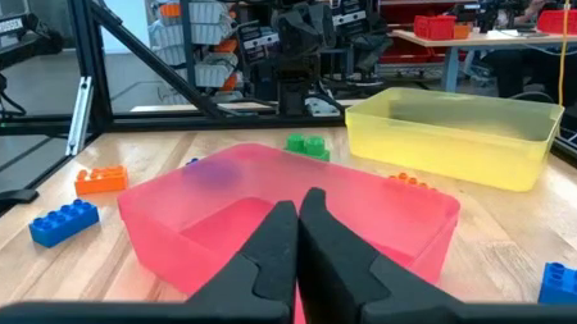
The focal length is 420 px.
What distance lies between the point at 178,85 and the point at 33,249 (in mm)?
400

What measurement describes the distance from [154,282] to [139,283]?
14 millimetres

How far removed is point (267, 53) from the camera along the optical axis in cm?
56.7

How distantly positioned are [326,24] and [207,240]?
1.051 feet

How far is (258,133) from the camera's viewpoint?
2.407 feet

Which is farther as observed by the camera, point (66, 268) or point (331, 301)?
point (66, 268)

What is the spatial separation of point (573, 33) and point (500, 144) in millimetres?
2567

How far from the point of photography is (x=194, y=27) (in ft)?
9.745

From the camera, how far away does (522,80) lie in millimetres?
3148

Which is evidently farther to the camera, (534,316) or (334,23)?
(334,23)

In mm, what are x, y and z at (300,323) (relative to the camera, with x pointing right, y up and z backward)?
(7, -97, -254)

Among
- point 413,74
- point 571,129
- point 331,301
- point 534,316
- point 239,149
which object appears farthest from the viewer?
point 413,74

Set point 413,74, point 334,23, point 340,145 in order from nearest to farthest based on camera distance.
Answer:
point 334,23
point 340,145
point 413,74

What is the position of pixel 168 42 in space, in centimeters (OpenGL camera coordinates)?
(-92.6, 91.9, -308.1)

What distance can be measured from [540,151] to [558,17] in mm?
2579

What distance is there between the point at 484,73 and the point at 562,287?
3.417 metres

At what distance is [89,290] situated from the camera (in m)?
0.353

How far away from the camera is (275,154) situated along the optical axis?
477 mm

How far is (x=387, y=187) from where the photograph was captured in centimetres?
39.7

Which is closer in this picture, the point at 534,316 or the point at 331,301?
the point at 534,316

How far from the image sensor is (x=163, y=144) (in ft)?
2.283

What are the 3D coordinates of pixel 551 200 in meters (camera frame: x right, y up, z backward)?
(0.296, -0.043, -0.494)

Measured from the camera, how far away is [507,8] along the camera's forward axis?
2.771 m
